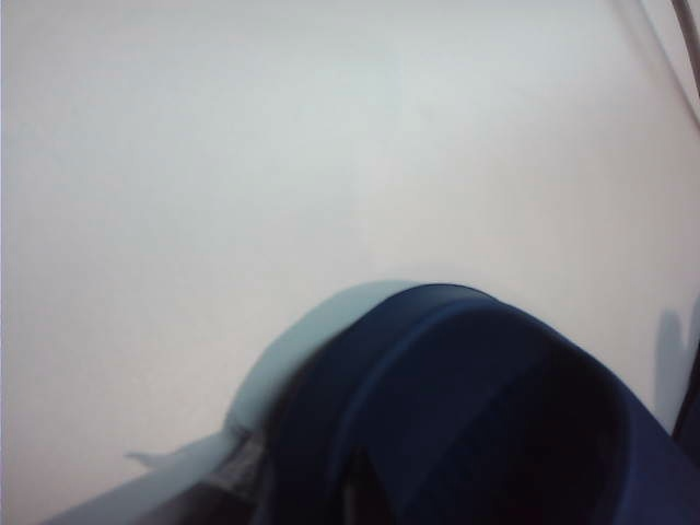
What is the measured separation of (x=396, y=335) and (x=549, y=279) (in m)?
0.10

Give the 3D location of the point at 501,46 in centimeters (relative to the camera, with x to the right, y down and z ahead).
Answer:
(5.3, -8.1, 18.6)

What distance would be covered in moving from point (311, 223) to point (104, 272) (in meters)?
0.05

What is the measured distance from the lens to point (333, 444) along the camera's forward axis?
0.304ft

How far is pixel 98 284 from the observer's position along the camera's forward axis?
0.300 feet

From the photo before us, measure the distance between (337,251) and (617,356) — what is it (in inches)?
5.87

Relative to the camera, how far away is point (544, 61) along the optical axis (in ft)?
0.67

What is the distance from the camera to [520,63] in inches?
7.58

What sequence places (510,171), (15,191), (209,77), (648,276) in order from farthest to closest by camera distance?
(648,276) > (510,171) > (209,77) > (15,191)

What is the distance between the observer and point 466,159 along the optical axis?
0.16 meters

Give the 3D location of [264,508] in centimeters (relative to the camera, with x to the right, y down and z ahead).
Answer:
(-1.5, 3.9, 8.1)

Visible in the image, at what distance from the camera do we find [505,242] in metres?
0.17

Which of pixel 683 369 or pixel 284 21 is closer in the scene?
pixel 284 21

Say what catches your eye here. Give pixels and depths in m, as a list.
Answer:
- navy foam (481, 416): 0.133 m

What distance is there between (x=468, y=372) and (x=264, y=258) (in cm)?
6.1

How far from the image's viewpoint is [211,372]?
4.04 inches

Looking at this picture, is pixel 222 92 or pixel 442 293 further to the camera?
pixel 442 293

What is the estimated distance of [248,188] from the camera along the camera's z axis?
11.3 cm
